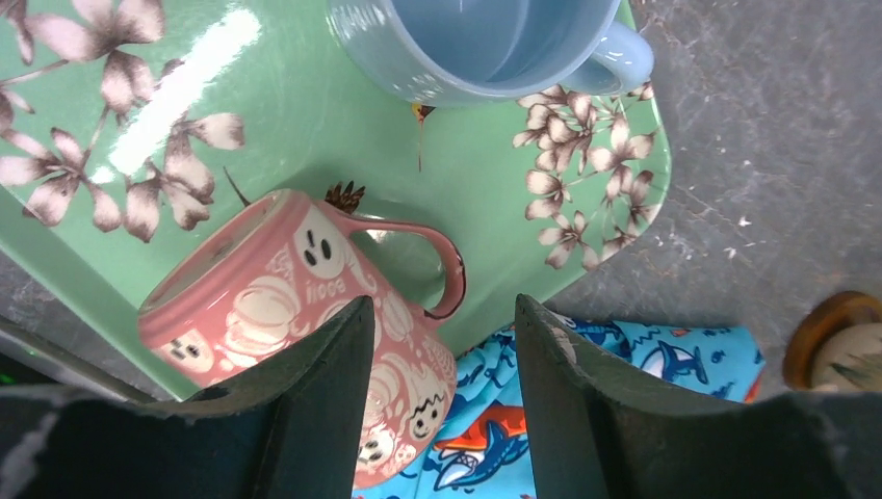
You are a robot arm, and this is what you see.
Q: In this gripper-camera view, which is closer to the fingertips: the light blue cup near (451, 52) or the green floral tray near (160, 94)?
A: The light blue cup.
Q: Someone wants to drag the pink ghost-print cup near (277, 270) to the light blue cup near (451, 52). Do they drag it right or left in the picture?
A: Right.
Q: Toward the pink ghost-print cup near (277, 270) in the image: is the light blue cup near (451, 52) moved up or down?
A: Down.
